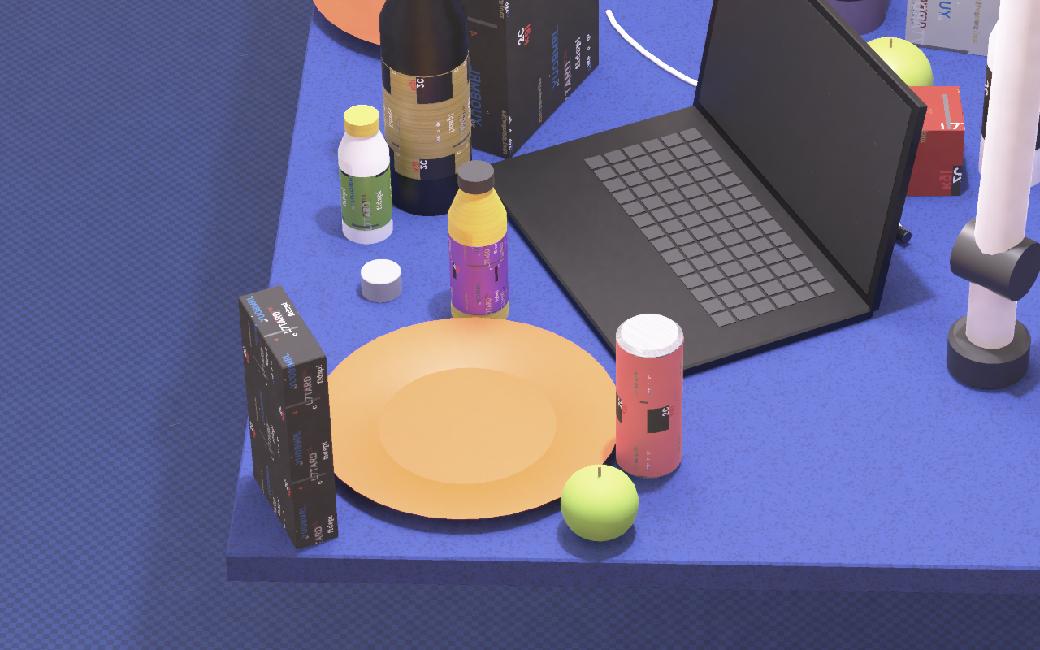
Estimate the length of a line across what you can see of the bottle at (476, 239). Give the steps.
Actual span ≈ 4.9 cm
Edges: (449, 240), (507, 239)
Span in pixels = √((507 − 449)² + (240 − 239)²) = 58 px
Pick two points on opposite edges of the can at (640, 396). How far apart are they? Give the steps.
Actual span ≈ 5.2 cm
Edges: (616, 396), (682, 396)
Span in pixels = 682 − 616 = 66 px
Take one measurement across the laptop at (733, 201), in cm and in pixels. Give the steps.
Actual span ≈ 33.8 cm
Edges: (580, 314), (901, 79)
Span in pixels = √((901 − 580)² + (314 − 79)²) = 398 px
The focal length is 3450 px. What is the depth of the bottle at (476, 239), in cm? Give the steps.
Depth = focal length × actual span / span in pixels = 3450 × 4.9 / 58 = 291.5 cm
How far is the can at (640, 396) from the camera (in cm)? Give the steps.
Depth = focal length × actual span / span in pixels = 3450 × 5.2 / 66 = 271.8 cm
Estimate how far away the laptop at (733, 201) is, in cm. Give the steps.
Depth = focal length × actual span / span in pixels = 3450 × 33.8 / 398 = 293.0 cm
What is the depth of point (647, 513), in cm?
273.7
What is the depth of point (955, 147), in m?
3.019
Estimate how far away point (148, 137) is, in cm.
453.1
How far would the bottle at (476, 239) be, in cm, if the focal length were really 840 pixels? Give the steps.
Depth = focal length × actual span / span in pixels = 840 × 4.9 / 58 = 71.0 cm
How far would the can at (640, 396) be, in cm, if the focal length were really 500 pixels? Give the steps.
Depth = focal length × actual span / span in pixels = 500 × 5.2 / 66 = 39.4 cm
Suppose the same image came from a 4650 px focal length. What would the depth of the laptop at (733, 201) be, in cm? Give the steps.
Depth = focal length × actual span / span in pixels = 4650 × 33.8 / 398 = 394.9 cm
